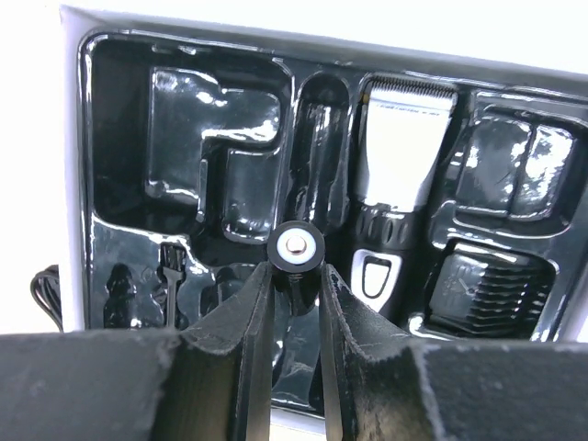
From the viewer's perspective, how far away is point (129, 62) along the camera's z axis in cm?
19.1

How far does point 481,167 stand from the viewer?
17.3cm

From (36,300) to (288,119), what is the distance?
23.8 cm

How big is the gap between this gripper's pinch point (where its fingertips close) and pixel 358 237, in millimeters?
47

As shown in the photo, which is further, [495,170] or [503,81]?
[495,170]

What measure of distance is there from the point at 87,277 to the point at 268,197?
0.113 metres

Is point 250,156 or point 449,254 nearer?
point 449,254

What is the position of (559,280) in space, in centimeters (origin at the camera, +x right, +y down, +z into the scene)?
(12.3, 2.6, 17.0)

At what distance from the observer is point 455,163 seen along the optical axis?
17.3 cm

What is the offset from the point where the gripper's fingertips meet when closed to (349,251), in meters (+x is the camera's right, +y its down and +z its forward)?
(0.026, -0.005, 0.038)

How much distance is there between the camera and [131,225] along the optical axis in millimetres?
199

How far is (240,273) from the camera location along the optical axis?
8.02 inches

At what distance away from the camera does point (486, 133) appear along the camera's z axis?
16.8cm

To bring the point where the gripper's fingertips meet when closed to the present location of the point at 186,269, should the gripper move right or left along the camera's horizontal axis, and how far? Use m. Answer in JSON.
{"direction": "left", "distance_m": 0.062}

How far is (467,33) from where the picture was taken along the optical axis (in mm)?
137

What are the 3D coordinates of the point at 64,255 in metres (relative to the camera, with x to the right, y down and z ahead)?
(-0.131, 0.016, 0.198)

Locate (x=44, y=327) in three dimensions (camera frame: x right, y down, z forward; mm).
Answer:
(-212, 84, 295)

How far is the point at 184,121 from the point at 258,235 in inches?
3.23

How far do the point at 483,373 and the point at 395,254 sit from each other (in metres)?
0.153

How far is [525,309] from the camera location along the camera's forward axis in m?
0.181

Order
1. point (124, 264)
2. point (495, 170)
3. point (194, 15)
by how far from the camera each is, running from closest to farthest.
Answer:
point (194, 15)
point (495, 170)
point (124, 264)

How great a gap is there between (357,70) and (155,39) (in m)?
0.095

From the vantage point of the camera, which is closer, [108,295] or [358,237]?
[358,237]

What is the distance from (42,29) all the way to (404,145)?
235 millimetres

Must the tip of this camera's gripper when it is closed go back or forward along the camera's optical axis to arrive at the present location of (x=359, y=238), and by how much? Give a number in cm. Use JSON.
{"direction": "forward", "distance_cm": 3.4}

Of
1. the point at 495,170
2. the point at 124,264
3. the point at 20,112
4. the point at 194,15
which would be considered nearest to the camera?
the point at 194,15

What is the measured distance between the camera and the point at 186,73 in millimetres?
208
